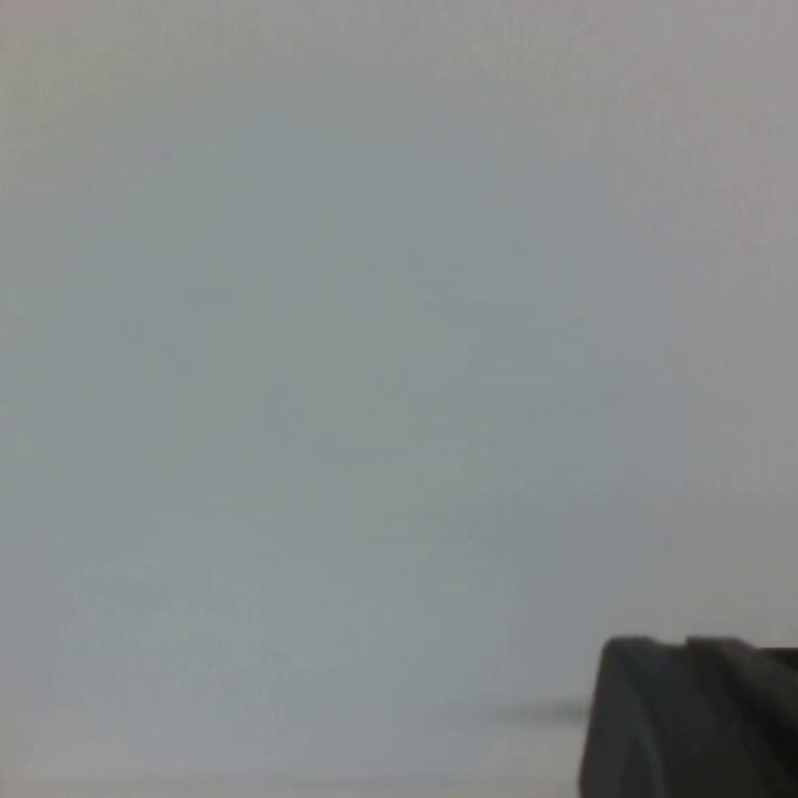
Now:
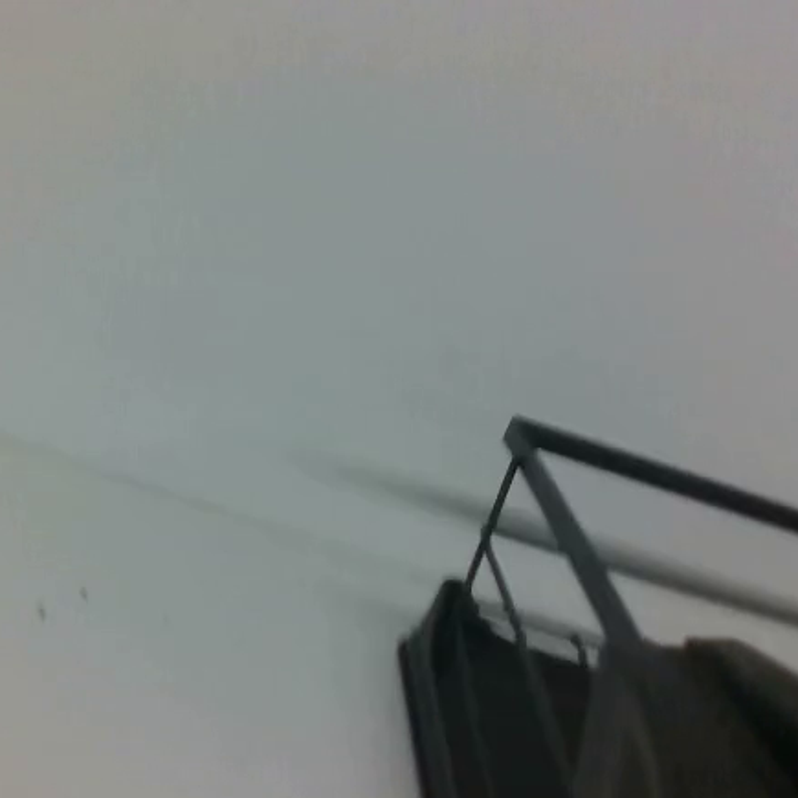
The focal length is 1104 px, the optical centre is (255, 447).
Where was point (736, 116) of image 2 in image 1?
[749, 349]
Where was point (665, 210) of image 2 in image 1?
[716, 449]
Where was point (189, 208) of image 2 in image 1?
[271, 597]
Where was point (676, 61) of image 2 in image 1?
[668, 326]
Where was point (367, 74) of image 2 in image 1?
[385, 438]
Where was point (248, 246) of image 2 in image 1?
[336, 610]
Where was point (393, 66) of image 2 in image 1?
[405, 424]
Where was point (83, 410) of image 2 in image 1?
[242, 794]
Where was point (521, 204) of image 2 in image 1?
[575, 492]
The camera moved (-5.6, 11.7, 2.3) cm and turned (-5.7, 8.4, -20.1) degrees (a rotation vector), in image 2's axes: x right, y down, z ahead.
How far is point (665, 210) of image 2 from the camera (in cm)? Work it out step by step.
Same point in image 1: (716, 449)
Lens distortion: small
Corrected for the turn = (716, 449) rotated by (5.7, -8.4, 20.1) degrees = (530, 467)
Disparity in y = 467 - 210 = 257 px
Pixels from centre = 467 - 447 = 20 px
Depth = (focal length * move down - pixels from centre * move ahead) / disparity = (1104 * 11.7 - 20 * 2.3) / 257 = (12916.8 - 46) / 257 = 12870.8 / 257 = 50.1 cm
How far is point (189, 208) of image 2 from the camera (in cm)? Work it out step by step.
Same point in image 1: (271, 597)
Lens distortion: small
Corrected for the turn = (271, 597) rotated by (5.7, -8.4, 20.1) degrees = (78, 457)
Disparity in y = 457 - 208 = 249 px
Pixels from centre = 457 - 447 = 10 px
Depth = (focal length * move down - pixels from centre * move ahead) / disparity = (1104 * 11.7 - 10 * 2.3) / 249 = (12916.8 - 23) / 249 = 12893.8 / 249 = 51.8 cm
